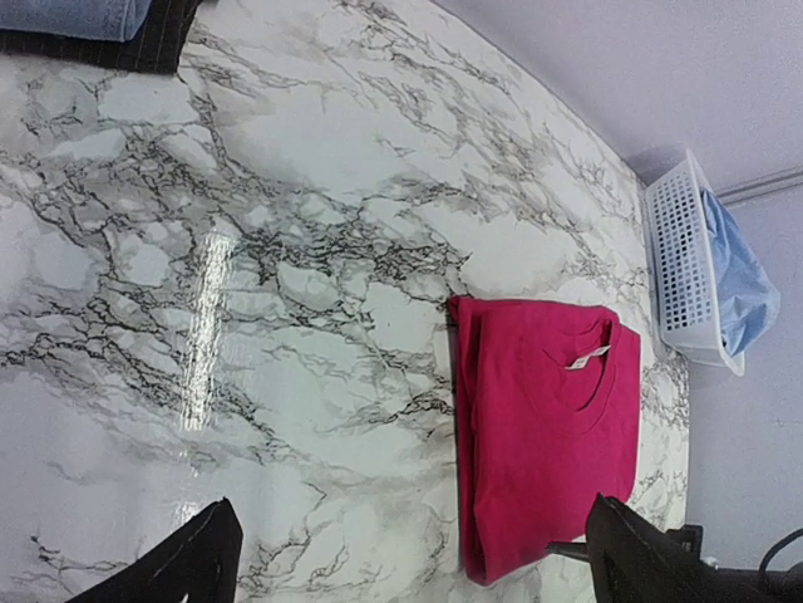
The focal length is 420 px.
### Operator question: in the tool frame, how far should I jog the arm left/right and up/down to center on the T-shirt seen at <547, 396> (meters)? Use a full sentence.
The sideways and vertical offset from the gripper's axis to the T-shirt seen at <547, 396> is 0.11 m to the right and 0.11 m down.

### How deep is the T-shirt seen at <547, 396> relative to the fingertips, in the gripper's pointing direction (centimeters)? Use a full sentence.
The fingertips would draw even with the T-shirt seen at <547, 396> after a forward move of 21 cm.

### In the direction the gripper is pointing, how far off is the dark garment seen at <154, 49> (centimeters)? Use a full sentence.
The along-axis distance from the fingertips to the dark garment seen at <154, 49> works out to 16 cm.

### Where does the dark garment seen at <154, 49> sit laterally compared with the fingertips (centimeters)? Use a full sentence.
Taken left-right from the claw, the dark garment seen at <154, 49> is located 15 cm to the left.

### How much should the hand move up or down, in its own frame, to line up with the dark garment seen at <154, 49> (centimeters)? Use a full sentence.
The up/down offset of the dark garment seen at <154, 49> from the tool axis, in the gripper's frame, is 15 cm up.

